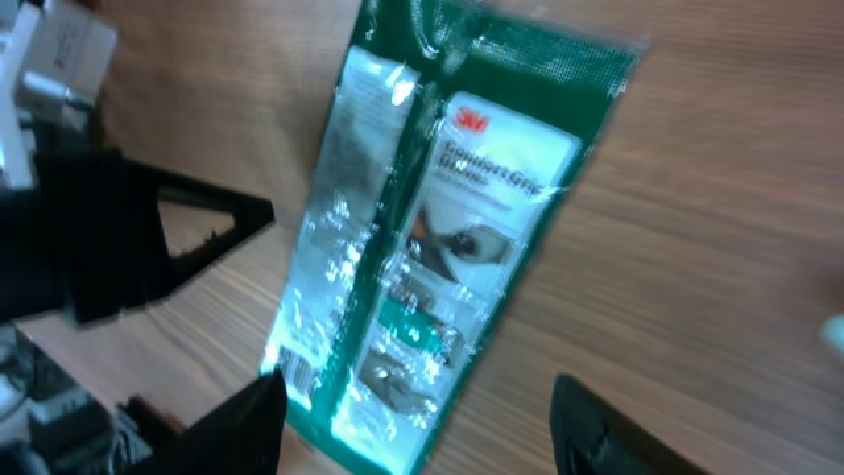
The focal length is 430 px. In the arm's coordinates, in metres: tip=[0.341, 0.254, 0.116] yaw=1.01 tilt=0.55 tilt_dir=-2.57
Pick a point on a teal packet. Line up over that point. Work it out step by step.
Teal packet: pixel (476, 93)
Spot straight below the gripper: (548, 263)
Gap right in the image ≈ -0.038 m
Gap up in the image ≈ 0.079 m
Image right, in the arm's axes = (cos(yaw), sin(yaw)) = (cos(1.01), sin(1.01)) = (0.532, 0.847)
Image up, in the arm's axes = (-sin(yaw), cos(yaw)) = (-0.847, 0.532)
Move = gap right × image right + gap up × image up = -0.038 × (0.532, 0.847) + 0.079 × (-0.847, 0.532) = (-0.087, 0.010) m
New position = tip + move = (0.341, 0.254) + (-0.087, 0.010) = (0.254, 0.264) m
Distance to move = √((-0.087)² + 0.010²) = 0.088 m
Lined up to begin with (within 0.02 m)? 0.088 ≥ 0.02, so no
